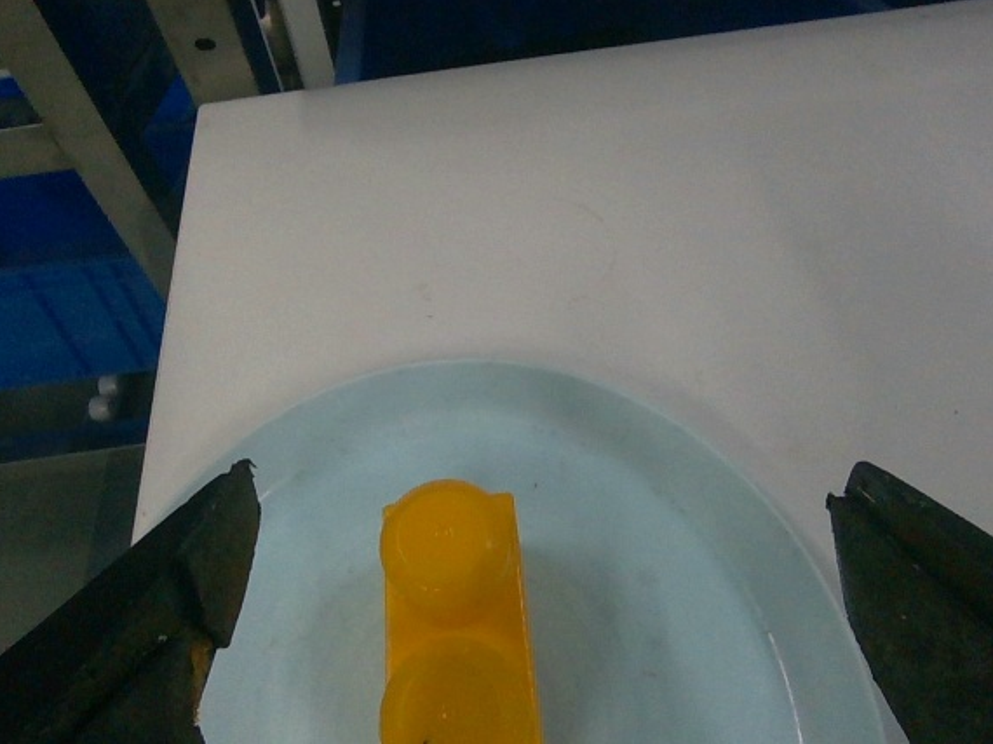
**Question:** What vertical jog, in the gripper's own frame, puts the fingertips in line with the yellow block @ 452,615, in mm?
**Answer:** 44 millimeters down.

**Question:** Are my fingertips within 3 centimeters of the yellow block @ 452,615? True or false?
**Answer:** False.

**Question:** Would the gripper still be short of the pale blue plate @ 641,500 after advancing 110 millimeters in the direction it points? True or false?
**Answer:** False.

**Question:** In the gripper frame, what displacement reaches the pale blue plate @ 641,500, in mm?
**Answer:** 38 millimeters to the right, 70 millimeters down and 73 millimeters forward.

